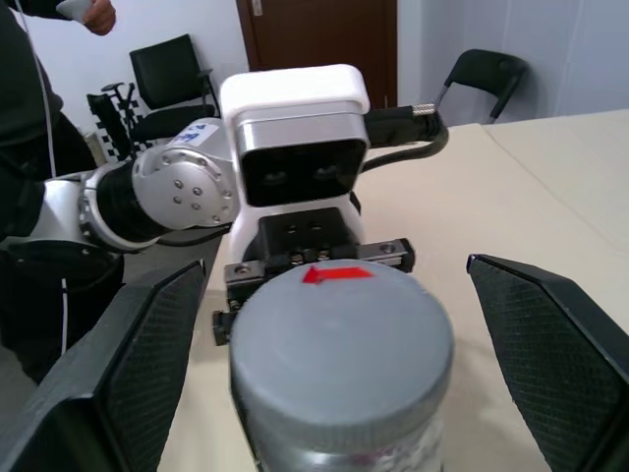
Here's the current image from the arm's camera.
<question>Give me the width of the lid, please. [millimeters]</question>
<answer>46 millimeters</answer>
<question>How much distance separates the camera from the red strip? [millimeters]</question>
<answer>92 millimeters</answer>
